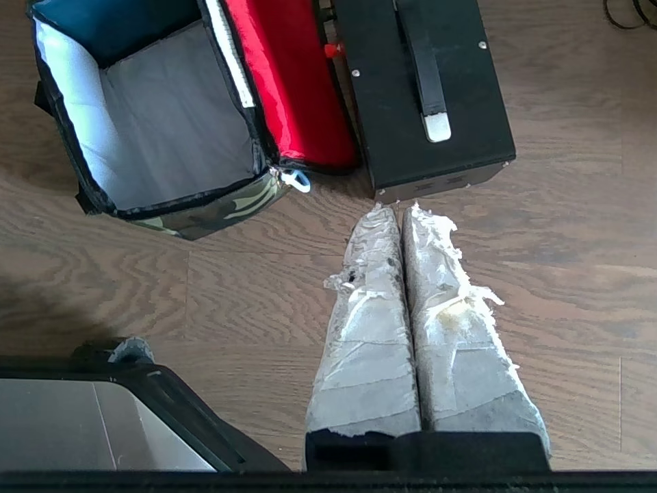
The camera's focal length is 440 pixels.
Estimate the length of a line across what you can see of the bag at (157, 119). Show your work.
Physical size ≈ 36.3 cm
Edge pixels: (55, 119), (348, 119)
Apparent size = 348 − 55 = 293 px
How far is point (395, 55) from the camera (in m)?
0.508
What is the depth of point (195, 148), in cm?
64.0
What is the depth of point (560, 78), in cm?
63.9
